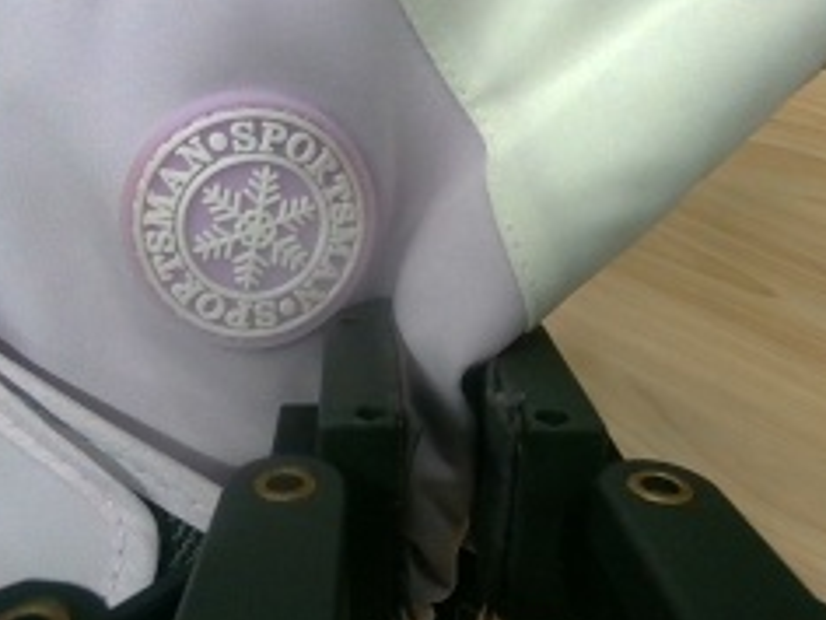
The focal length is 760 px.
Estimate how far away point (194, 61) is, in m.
0.085
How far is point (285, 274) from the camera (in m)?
0.091
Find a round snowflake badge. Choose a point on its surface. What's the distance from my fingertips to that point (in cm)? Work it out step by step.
Where the fingertips would meet: at (412, 376), depth ≈ 11.2 cm
Round snowflake badge: at (250, 225), depth ≈ 8.8 cm
Forward = object depth - fingertip depth = 8.8 - 11.2 = -2.4 cm
Right of the fingertips ≈ -2.1 cm
Down from the fingertips ≈ -1.9 cm
Distance = √(forward² + right² + down²) = √((-2.4)² + (-2.1)² + (-1.9)²) = 3.7 cm
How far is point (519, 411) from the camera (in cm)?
8.0
